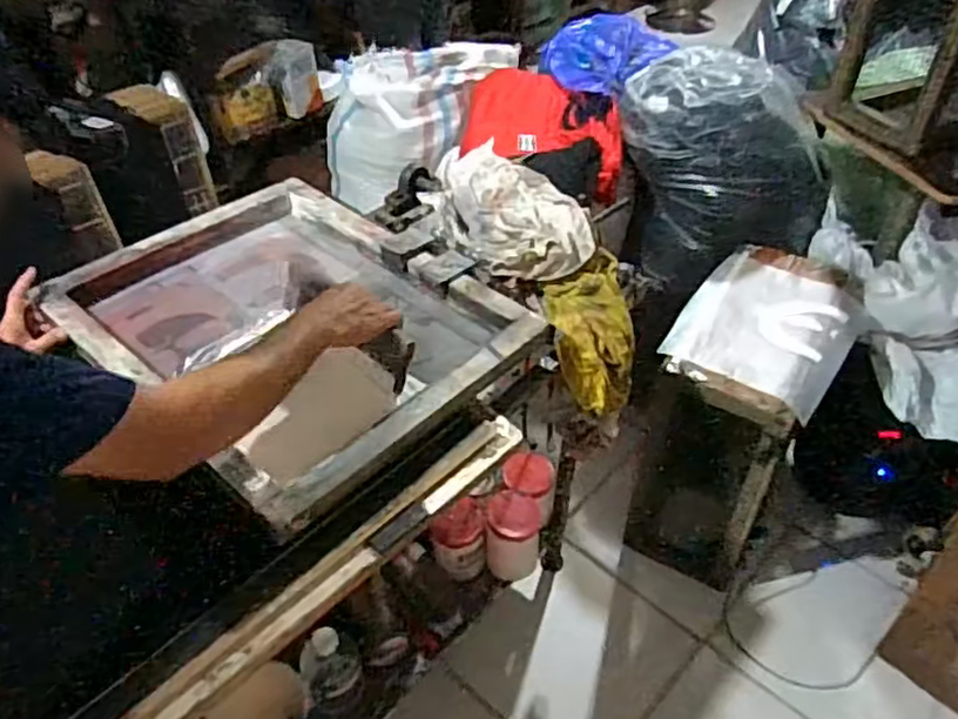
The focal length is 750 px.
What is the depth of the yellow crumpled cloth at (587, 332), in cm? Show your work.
Edges: (576, 270), (612, 414)
Actual span ~ 23.5 cm
Apparent span = sqrt((612 - 576)**2 + (414 - 270)**2) = 148 px
Depth = focal length * actual span / apparent span = 750 * 23.5 / 148 = 119.1 cm
